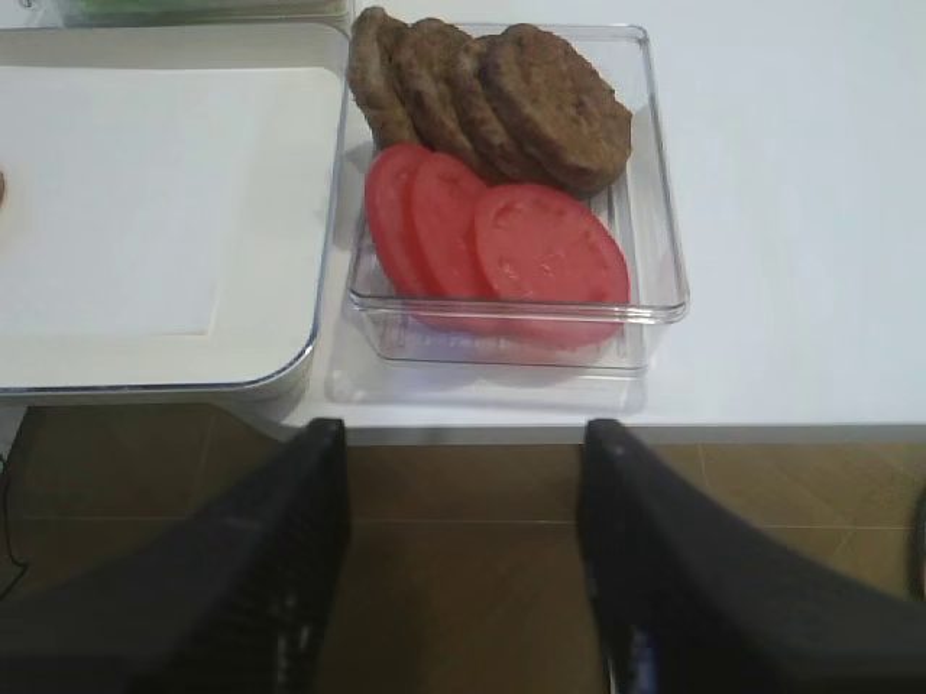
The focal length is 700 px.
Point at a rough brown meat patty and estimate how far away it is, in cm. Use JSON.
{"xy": [551, 100], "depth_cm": 34.1}
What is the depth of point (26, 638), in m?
0.054
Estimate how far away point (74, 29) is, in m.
0.419
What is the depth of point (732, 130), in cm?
40.2
